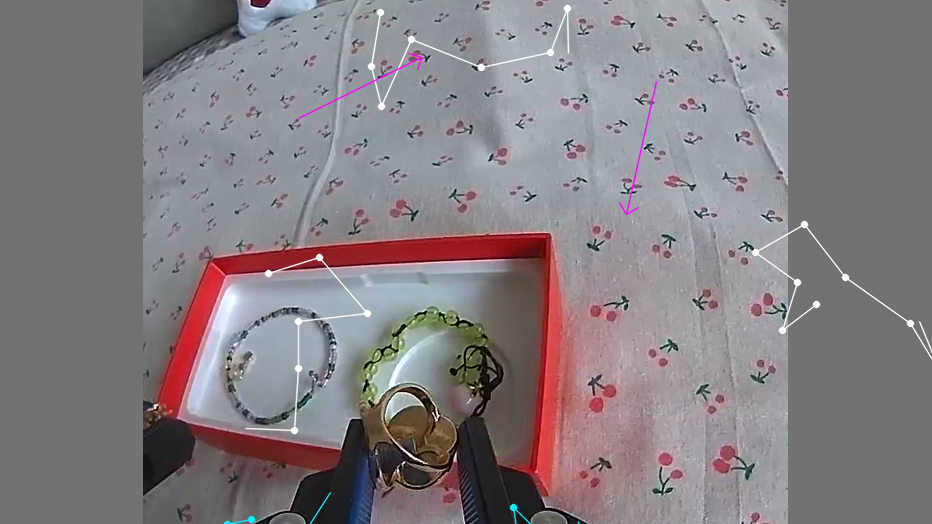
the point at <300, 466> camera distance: 8.3 inches
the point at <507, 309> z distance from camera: 7.5 inches
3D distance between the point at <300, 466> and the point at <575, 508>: 5.2 inches
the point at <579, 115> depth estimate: 11.5 inches
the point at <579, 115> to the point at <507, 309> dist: 6.4 inches
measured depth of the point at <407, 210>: 10.8 inches
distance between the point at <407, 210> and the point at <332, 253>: 2.8 inches
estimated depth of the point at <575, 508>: 6.7 inches
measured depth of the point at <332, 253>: 8.4 inches
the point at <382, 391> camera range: 7.4 inches
